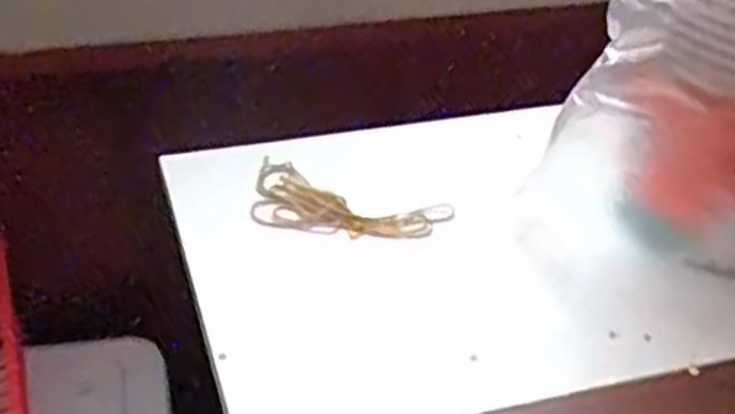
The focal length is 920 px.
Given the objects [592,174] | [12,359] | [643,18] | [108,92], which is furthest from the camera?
[12,359]

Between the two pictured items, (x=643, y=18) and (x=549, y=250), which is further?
(x=549, y=250)

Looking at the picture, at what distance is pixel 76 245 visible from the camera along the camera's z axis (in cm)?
100.1

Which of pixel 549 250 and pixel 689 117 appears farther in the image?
pixel 549 250

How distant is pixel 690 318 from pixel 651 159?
9.9 centimetres

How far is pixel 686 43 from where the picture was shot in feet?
1.686

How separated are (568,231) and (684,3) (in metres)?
0.171

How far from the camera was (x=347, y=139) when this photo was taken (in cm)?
71.2

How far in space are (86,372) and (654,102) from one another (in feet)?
2.427

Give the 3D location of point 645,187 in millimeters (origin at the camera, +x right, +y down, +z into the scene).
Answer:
(172, -12, 576)

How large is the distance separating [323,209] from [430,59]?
0.421 meters

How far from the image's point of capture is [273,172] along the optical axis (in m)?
0.662

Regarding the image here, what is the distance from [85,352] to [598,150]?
27.66 inches

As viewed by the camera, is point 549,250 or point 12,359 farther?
point 12,359

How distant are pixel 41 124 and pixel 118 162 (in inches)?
3.98

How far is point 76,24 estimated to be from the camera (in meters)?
0.911

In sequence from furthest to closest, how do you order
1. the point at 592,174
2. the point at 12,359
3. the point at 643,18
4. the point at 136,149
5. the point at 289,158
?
the point at 12,359 > the point at 136,149 > the point at 289,158 > the point at 592,174 > the point at 643,18

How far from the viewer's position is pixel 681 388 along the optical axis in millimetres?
517

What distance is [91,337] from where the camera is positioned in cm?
109.4

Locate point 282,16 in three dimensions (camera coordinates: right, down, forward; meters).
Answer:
(-0.099, -0.221, 1.065)

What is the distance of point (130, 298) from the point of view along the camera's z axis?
1.082 m

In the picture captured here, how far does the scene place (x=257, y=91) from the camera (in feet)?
3.061

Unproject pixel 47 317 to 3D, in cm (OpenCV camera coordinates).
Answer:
(-36.9, 12.7, 105.0)
